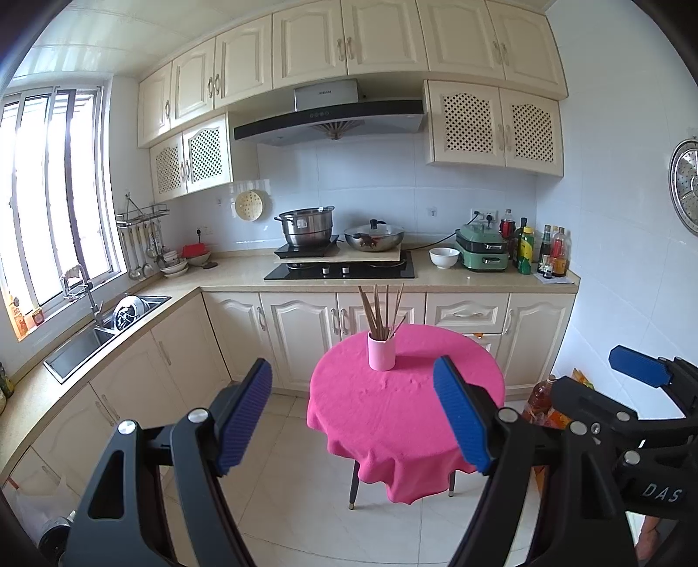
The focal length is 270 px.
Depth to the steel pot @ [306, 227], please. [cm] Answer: ~132 centimetres.
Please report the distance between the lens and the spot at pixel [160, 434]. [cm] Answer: ~7 centimetres.
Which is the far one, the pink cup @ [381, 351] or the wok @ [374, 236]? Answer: The wok.
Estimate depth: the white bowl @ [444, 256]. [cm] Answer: ~124 centimetres.
